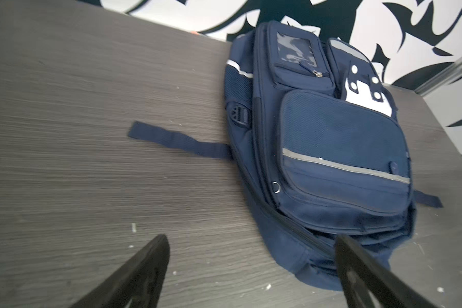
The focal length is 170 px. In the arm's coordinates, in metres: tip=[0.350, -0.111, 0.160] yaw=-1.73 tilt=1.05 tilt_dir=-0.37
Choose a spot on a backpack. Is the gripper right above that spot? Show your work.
Backpack: pixel (330, 146)
Where the gripper would land: (208, 254)
Gap right in the picture ≈ 0.144 m
Gap up in the picture ≈ 0.123 m
Picture right, in the arm's axes = (cos(yaw), sin(yaw)) = (cos(-1.73), sin(-1.73)) = (-0.159, -0.987)
Picture up, in the arm's axes = (-sin(yaw), cos(yaw)) = (0.987, -0.159)
Move = gap right × picture right + gap up × picture up = 0.144 × (-0.159, -0.987) + 0.123 × (0.987, -0.159) = (0.099, -0.162) m
New position = tip + move = (0.350, -0.111) + (0.099, -0.162) = (0.449, -0.273) m
Length of the move = √(0.099² + (-0.162)²) = 0.190 m
Lined up (within 0.02 m)? 0.190 ≥ 0.02, so no
